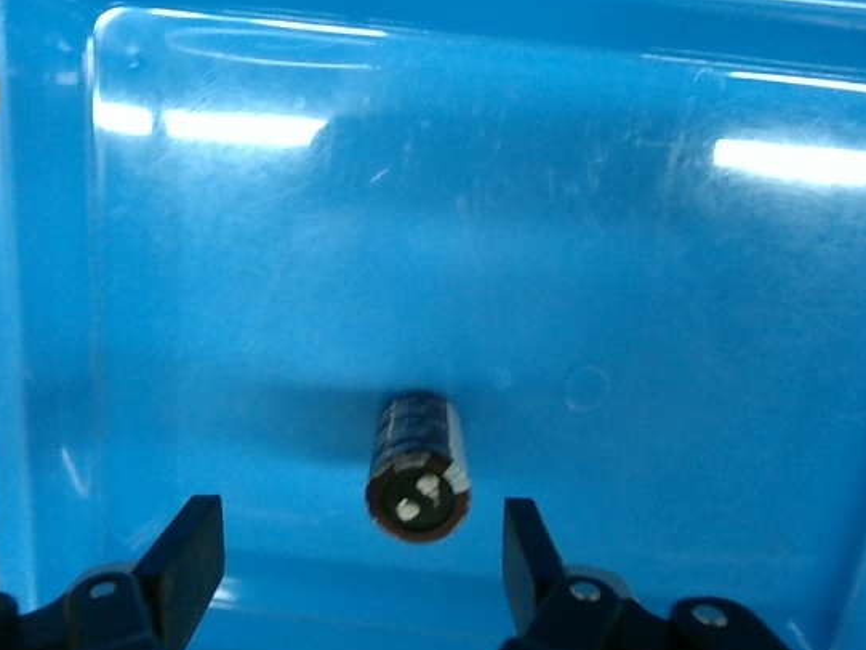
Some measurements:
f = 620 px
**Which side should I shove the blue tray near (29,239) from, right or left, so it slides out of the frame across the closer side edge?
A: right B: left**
A

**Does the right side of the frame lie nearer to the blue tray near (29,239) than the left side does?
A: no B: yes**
A

